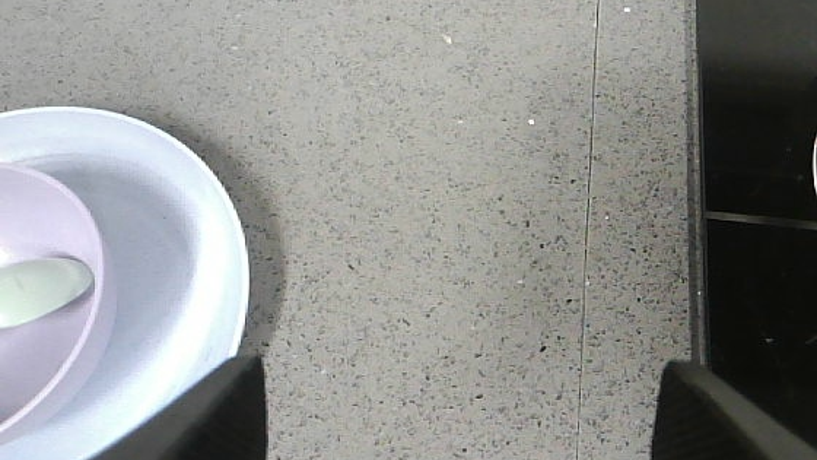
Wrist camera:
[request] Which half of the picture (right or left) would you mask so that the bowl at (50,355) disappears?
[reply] left
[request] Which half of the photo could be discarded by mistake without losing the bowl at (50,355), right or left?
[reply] right
